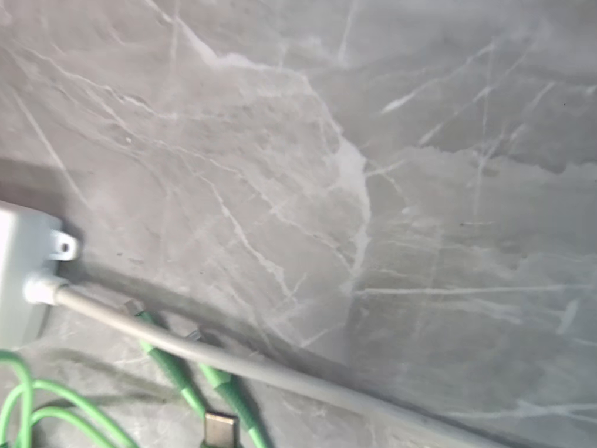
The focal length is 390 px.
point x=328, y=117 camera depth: 155 mm.
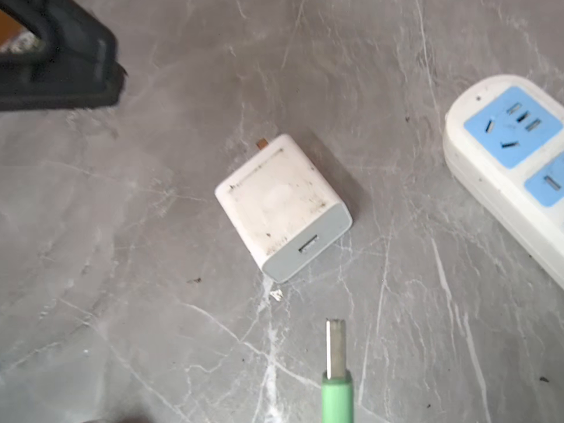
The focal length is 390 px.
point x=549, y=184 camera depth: 161 mm.
